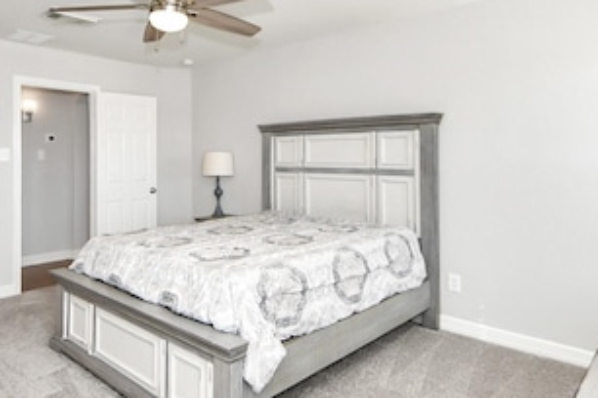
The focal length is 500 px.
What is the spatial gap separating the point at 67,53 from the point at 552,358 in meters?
4.64

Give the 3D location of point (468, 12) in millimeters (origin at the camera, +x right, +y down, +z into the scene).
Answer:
(1166, -1354, 3688)

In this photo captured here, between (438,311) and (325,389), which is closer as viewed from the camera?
(325,389)

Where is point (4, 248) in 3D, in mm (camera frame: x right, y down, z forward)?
(-2691, 454, 4192)

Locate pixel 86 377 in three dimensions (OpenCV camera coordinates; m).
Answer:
(-1.25, 1.03, 2.82)

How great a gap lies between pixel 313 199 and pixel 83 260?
2138 millimetres

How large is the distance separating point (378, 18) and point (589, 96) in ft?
4.98

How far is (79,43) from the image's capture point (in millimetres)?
4203

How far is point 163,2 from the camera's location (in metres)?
2.34

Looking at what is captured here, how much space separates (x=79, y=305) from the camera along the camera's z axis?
2.96 m

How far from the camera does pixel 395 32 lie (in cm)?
403

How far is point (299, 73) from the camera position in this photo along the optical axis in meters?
4.64

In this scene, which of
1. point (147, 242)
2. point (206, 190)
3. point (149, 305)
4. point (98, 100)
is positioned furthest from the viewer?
point (206, 190)

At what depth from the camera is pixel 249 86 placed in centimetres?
506

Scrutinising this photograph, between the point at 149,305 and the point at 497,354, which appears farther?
the point at 497,354

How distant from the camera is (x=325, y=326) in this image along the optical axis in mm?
2825

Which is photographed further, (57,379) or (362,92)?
(362,92)

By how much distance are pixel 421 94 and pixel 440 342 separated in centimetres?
180

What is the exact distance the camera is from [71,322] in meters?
3.05

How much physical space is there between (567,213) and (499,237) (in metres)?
0.44

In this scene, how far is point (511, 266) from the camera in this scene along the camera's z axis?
3.71 m

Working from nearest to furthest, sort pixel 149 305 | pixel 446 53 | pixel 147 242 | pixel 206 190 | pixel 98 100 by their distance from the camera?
pixel 149 305 → pixel 147 242 → pixel 446 53 → pixel 98 100 → pixel 206 190

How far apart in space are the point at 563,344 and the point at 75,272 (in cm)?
315
